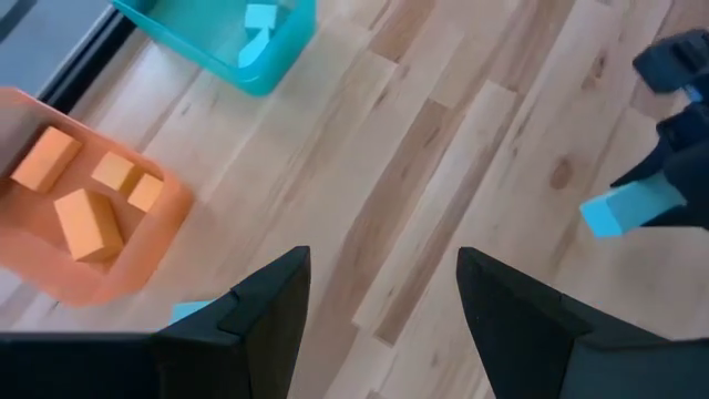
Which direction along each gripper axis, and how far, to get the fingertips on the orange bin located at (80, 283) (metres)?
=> Left by 0.261 metres, then down by 0.123 metres, then forward by 0.180 metres
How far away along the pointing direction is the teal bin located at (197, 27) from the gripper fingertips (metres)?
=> Approximately 0.333 metres
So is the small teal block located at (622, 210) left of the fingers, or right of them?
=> Right
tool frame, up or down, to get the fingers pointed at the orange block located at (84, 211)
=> Down
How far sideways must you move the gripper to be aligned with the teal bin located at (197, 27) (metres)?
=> Left by 0.185 metres
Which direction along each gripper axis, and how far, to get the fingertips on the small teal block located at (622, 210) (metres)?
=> Right by 0.191 metres, then down by 0.042 metres, then forward by 0.157 metres
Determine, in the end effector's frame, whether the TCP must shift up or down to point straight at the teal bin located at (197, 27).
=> Up
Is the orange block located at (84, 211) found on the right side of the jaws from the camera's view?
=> No
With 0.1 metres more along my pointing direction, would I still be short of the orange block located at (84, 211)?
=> Yes
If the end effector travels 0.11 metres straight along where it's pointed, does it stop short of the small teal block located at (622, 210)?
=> Yes
